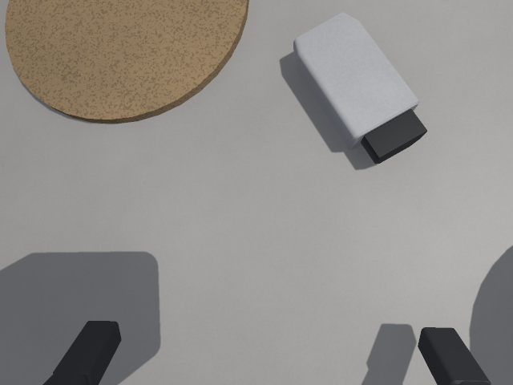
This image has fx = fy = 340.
| the coaster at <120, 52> L/R of the fingertips | left |
| horizontal and vertical fingertip correction for the plug (centimetres) | 2.7 to the right / 6.0 up |
| fingertip-to-pixel <498, 272> lateral offset (centimetres) | 7.0 to the right |
| Fingers up or down in cam image for the coaster | up |
| fingertip-to-pixel <377, 345> distance (centimetres) | 3.7 |
| pixel <328, 170> left/right of gripper | right |
| remaining stroke from fingertips to the plug (centimetres) | 4.2 |
| Vertical direction from the tool axis to pixel <328, 170> in wrist view | up |
